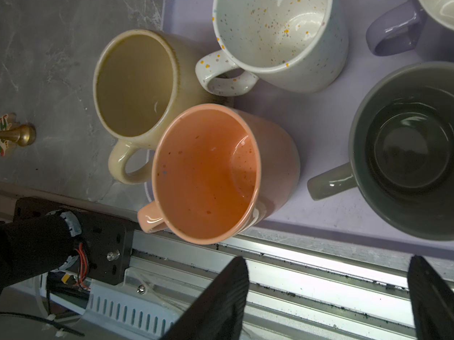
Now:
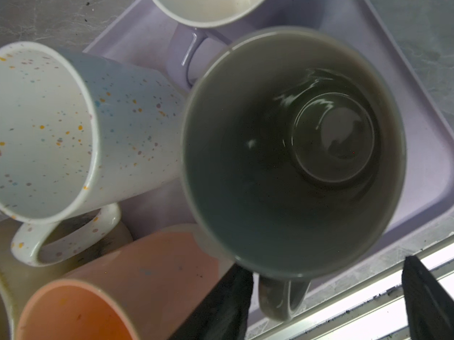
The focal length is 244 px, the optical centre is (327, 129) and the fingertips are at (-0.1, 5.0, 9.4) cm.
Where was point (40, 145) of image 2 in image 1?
[245, 7]
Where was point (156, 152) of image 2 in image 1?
[321, 70]
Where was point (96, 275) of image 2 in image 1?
[250, 122]
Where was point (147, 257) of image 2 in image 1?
[269, 134]
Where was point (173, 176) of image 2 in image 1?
[304, 90]
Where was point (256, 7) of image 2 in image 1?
out of view
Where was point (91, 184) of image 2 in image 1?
[291, 65]
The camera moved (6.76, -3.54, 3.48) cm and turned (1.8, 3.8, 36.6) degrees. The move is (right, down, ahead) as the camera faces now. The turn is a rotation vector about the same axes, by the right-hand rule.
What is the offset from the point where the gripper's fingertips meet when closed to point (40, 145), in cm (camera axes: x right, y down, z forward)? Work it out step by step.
In image 1: (245, 7)
Lens distortion: small
Corrected for the turn = (245, 7) rotated by (-1.8, -3.8, -36.6) degrees = (172, 91)
Disparity in x = 172 − 40 = 132 px
Pixels from centre = 172 − 327 = -155 px
Depth = (focal length × move right − pixels from centre × move ahead) / disparity = (244 × 6.76 − (-155) × 3.48) / 132 = (1649.44 − (-539.4)) / 132 = 2188.84 / 132 = 16.6 cm
Right of the camera = (x − centre x) × depth / focal length = (40 − 327) × 16.6 / 244 = -19.5 cm
Down from the camera = (y − centre y) × depth / focal length = (145 − 129) × 16.6 / 244 = 1.1 cm
From the fingertips = (right, down, depth) − fingertips = (-19.5, 1.1, 16.6) − (-0.1, 5.0, 9.4) = (-19.4, -3.9, 7.2) cm
Between the fingers? no
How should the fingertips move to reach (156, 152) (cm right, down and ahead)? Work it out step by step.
In image 1: (321, 70)
Lens distortion: small
Corrected for the turn = (321, 70) rotated by (-1.8, -3.8, -36.6) degrees = (274, 97)
Disparity in x = 274 − 156 = 118 px
Pixels from centre = 274 − 327 = -53 px
Depth = (focal length × move right − pixels from centre × move ahead) / disparity = (244 × 6.76 − (-53) × 3.48) / 118 = (1649.44 − (-184.44)) / 118 = 1833.88 / 118 = 15.5 cm
Right of the camera = (x − centre x) × depth / focal length = (156 − 327) × 15.5 / 244 = -10.9 cm
Down from the camera = (y − centre y) × depth / focal length = (152 − 129) × 15.5 / 244 = 1.5 cm
From the fingertips = (right, down, depth) − fingertips = (-10.9, 1.5, 15.5) − (-0.1, 5.0, 9.4) = (-10.8, -3.5, 6.1) cm
Between the fingers? no
